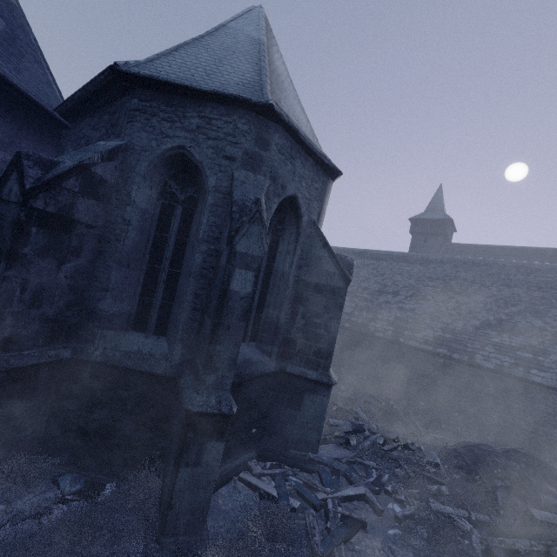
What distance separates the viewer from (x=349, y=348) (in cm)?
1642

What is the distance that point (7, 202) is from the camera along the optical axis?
3.97m

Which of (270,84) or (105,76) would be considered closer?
(105,76)

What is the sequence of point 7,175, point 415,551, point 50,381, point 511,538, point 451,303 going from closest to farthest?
point 7,175 < point 50,381 < point 415,551 < point 511,538 < point 451,303

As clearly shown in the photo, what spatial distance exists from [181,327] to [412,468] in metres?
7.14

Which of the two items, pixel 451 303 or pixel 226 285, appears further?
pixel 451 303

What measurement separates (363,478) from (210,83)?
31.1 ft

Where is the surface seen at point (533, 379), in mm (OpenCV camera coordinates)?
(10276, 4093, 11242)

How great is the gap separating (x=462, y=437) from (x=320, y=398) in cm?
815

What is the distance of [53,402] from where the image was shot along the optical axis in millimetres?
4805

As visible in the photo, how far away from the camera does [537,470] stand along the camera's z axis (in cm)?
859

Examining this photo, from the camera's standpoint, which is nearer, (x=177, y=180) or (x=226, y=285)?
(x=226, y=285)

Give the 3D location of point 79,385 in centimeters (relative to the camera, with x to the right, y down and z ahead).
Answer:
(-345, 185, 483)

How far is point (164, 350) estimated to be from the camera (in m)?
5.27

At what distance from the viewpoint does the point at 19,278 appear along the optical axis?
405cm

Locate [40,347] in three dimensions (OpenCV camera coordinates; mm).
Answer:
(-3856, 1121, 4512)

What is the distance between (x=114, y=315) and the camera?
5219mm

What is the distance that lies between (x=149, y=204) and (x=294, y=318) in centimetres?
422

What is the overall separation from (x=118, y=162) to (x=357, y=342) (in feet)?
47.9

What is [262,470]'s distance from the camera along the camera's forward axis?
6.22 meters

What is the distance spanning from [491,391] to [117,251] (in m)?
15.1

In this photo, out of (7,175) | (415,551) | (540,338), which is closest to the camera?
(7,175)

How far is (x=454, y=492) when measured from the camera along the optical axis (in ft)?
22.7
